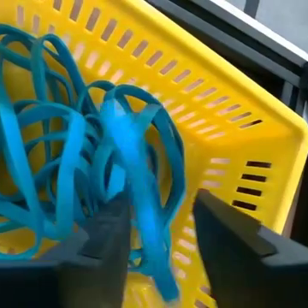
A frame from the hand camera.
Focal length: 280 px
Q: Distance of the yellow basket at pixel 237,128 from the lens? [centimeters] Round it. Answer in JSON.
A: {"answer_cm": 14}
Q: Which is the closer of the two, the point at 253,176 or the point at 121,34? Answer in JSON.
A: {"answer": "point at 121,34"}
Q: How far from the point at 248,43 is the yellow basket at pixel 237,128? [centimeters] Round it. Answer in JSON.
A: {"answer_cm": 6}
Q: How much more depth does the point at 248,43 have than the point at 118,292? [centimeters] Round it. Answer in JSON.
A: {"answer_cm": 9}
